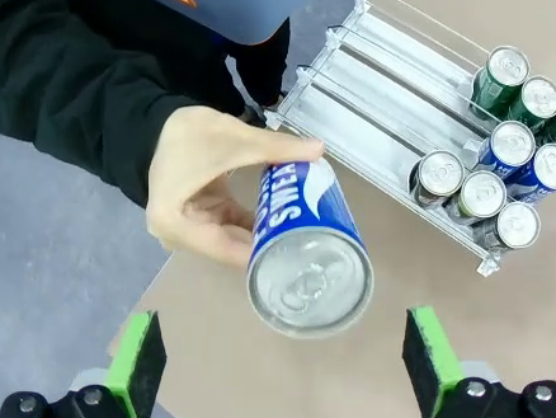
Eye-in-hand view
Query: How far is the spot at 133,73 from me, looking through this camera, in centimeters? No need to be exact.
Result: That's 31 cm.
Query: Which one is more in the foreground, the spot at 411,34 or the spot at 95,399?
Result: It looks like the spot at 95,399 is nearer.
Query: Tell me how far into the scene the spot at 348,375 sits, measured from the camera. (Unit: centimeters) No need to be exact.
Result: The depth is 59 cm.
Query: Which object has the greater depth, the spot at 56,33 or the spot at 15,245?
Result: It's the spot at 15,245.
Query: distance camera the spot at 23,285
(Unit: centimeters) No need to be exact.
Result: It's about 171 cm away.
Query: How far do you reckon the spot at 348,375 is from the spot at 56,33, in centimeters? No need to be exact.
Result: Roughly 54 cm in a straight line.
